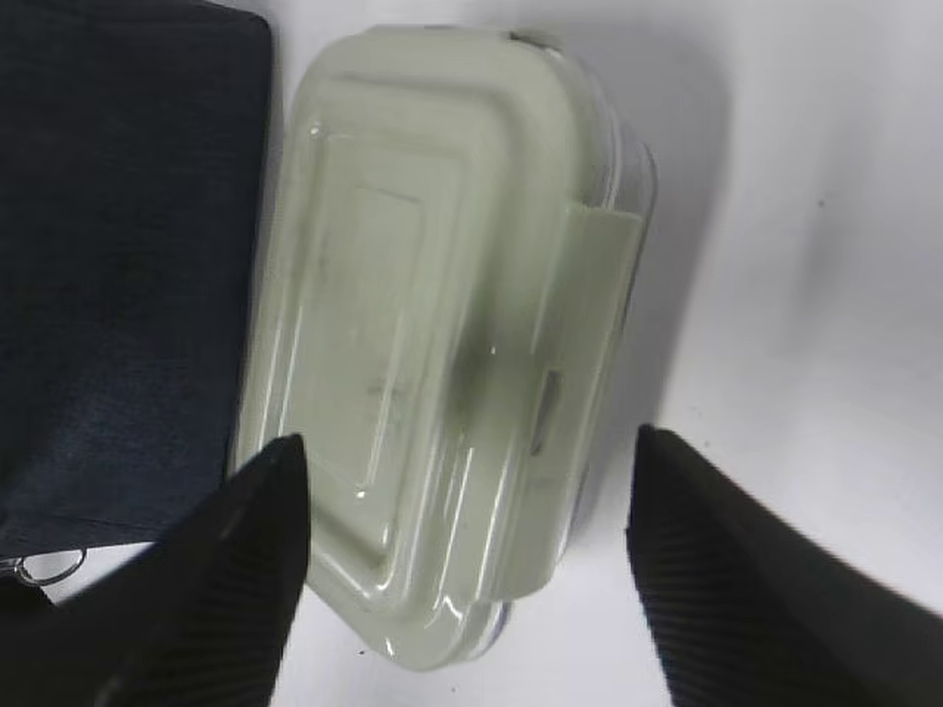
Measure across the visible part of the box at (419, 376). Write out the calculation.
Physical size ≈ 15.1 cm
Edges: (358, 634), (503, 31)
Apparent size = sqrt((503 - 358)^2 + (634 - 31)^2) = 620 px
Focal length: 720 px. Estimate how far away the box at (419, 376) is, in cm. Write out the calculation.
Distance = focal length * physical size / apparent size = 720 * 15.1 / 620 = 17.5 cm
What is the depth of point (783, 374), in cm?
17.0
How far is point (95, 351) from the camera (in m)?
0.269
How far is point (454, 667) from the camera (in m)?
0.248
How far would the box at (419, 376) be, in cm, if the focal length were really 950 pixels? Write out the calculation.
Distance = focal length * physical size / apparent size = 950 * 15.1 / 620 = 23.1 cm
